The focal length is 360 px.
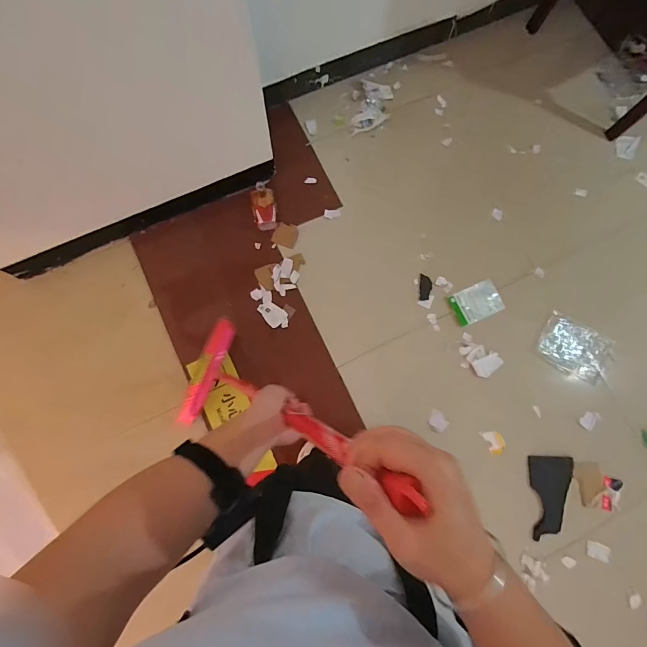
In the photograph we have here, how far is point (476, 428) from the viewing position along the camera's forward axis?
114.8cm

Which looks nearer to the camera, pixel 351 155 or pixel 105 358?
pixel 105 358

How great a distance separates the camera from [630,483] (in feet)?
3.630

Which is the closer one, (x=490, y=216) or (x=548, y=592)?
(x=548, y=592)

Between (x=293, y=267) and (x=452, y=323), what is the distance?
567mm

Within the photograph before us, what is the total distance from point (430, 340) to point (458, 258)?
0.306 m

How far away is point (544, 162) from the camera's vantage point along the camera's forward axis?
1335 millimetres

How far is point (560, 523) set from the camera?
108.2 cm

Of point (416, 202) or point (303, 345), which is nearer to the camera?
point (303, 345)

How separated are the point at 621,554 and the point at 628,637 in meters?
0.210

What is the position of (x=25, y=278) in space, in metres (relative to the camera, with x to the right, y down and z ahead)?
(-0.954, -0.144, 1.148)

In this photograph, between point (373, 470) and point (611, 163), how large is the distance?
1.688 metres

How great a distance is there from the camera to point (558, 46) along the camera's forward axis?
4.584 ft

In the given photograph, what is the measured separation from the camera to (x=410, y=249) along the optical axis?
1254 mm

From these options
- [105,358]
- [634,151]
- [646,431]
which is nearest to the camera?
[105,358]

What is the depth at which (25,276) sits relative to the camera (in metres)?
1.146

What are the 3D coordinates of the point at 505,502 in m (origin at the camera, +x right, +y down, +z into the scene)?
(0.554, 0.543, 1.088)

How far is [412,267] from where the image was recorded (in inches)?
48.77

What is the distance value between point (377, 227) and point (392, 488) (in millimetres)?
1141

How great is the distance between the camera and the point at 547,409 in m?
1.156

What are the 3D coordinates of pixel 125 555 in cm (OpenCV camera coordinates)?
(-15.9, 18.6, 28.7)

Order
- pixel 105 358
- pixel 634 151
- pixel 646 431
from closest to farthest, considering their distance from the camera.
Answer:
pixel 105 358
pixel 646 431
pixel 634 151

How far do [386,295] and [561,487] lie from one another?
80.4 centimetres
